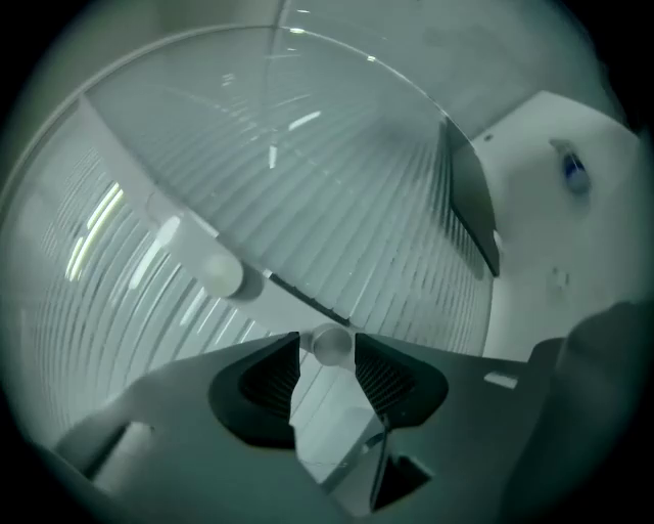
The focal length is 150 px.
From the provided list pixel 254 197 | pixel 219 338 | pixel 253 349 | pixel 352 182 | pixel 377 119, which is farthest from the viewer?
pixel 377 119

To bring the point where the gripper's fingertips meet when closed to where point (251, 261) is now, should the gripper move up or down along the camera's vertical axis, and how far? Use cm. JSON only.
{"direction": "up", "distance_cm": 5.2}

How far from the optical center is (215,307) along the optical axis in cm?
11.2

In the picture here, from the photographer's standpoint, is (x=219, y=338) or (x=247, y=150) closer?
(x=219, y=338)

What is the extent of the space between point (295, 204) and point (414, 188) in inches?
8.19

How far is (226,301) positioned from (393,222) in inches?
8.31

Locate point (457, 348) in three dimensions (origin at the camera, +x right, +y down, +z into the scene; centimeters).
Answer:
(21.6, 14.8, 19.0)

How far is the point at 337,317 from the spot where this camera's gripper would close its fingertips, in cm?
3.5

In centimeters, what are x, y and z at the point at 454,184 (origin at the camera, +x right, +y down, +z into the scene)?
(24.4, -14.4, 22.9)

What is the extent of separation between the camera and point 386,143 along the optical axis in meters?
0.24

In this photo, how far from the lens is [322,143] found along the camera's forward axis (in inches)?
7.56

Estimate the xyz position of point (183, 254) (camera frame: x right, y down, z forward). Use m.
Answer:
(-0.123, -0.005, 0.104)

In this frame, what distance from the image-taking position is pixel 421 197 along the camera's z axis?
9.19 inches

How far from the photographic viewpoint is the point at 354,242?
0.560 feet

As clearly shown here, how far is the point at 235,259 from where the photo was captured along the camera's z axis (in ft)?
0.38

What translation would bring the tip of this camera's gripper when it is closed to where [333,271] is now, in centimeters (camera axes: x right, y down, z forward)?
(-0.1, -4.1, 4.5)

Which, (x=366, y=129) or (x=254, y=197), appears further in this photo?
(x=366, y=129)

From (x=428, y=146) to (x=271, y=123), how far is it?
0.39m

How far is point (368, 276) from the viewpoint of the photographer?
16.7 cm

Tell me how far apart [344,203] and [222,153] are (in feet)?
0.54

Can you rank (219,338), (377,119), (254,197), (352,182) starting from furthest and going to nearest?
1. (377,119)
2. (352,182)
3. (254,197)
4. (219,338)

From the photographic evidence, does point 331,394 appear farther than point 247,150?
No

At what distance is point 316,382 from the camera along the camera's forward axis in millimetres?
124

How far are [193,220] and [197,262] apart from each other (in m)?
0.04

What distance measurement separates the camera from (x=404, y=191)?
221mm

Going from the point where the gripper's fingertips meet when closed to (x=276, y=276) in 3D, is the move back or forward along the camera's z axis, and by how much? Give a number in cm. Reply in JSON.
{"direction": "forward", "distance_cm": 2.6}

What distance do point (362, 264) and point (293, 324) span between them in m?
0.10
